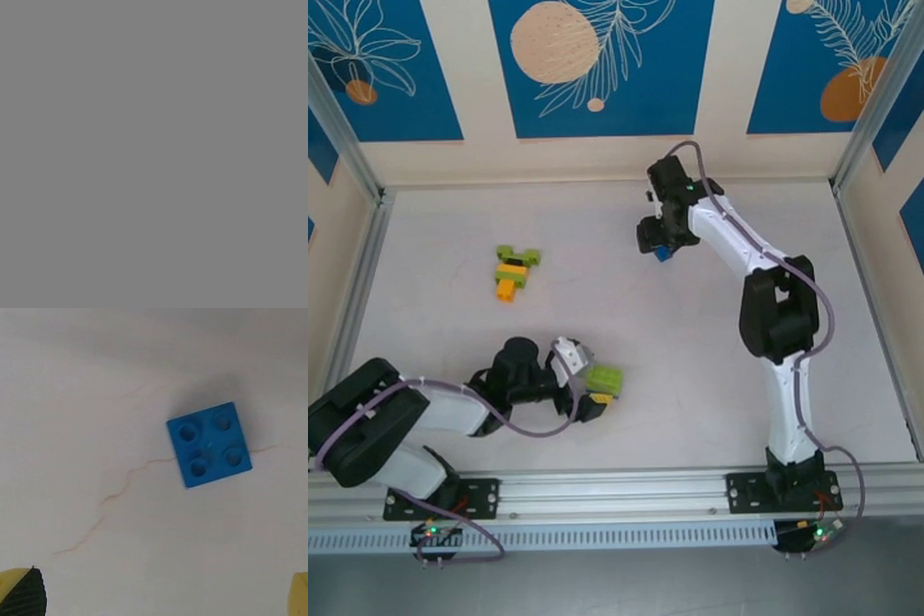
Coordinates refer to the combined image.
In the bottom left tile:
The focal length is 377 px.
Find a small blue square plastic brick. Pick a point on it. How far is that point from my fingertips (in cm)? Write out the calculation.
Where the fingertips would meet: pixel (165, 587), depth ≈ 9.4 cm
Small blue square plastic brick: pixel (210, 443), depth ≈ 16.3 cm
Forward = object depth - fingertip depth = 16.3 - 9.4 = 6.9 cm
Right of the fingertips ≈ 2.0 cm
Down from the fingertips ≈ -3.8 cm
Total distance = √(forward² + right² + down²) = √(6.9² + 2.0² + (-3.8)²) = 8.1 cm
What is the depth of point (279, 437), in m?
0.18
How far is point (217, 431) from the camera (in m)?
0.16
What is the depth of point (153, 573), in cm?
18.6
